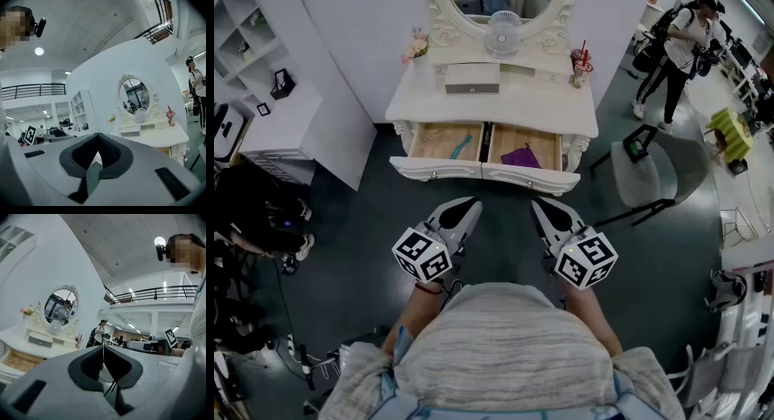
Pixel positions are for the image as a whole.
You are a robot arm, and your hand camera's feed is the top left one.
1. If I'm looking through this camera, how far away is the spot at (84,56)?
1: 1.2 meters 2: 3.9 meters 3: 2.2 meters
2
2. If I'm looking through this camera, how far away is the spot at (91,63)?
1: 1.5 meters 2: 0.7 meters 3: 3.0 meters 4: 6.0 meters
1
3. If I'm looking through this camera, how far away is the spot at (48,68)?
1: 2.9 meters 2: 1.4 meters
1
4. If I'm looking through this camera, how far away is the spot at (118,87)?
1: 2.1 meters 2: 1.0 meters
2
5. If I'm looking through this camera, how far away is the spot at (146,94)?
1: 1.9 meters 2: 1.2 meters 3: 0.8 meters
3
